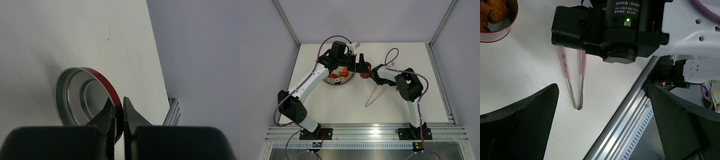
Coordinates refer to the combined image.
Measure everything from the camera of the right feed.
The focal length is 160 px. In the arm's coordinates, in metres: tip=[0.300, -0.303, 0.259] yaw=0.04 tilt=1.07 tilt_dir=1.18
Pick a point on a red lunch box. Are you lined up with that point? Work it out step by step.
Red lunch box: pixel (488, 37)
Where the gripper would land if lowered straight down: (537, 79)
Offset right in the image: about -0.089 m
Offset up in the image: about 0.069 m
Image right, in the arm's axes = (cos(yaw), sin(yaw)) = (cos(0.04), sin(0.04)) = (0.999, 0.040)
Image up, in the arm's axes = (-sin(yaw), cos(yaw)) = (-0.040, 0.999)
Move = offset right * image right + offset up * image up = -0.089 * (0.999, 0.040) + 0.069 * (-0.040, 0.999) = (-0.092, 0.065) m
New position = tip + move = (0.300, -0.303) + (-0.092, 0.065) = (0.208, -0.238) m
Distance to move = sqrt((-0.092)^2 + 0.065^2) = 0.113 m
Lined up (within 0.02 m)? 0.113 >= 0.02, so no
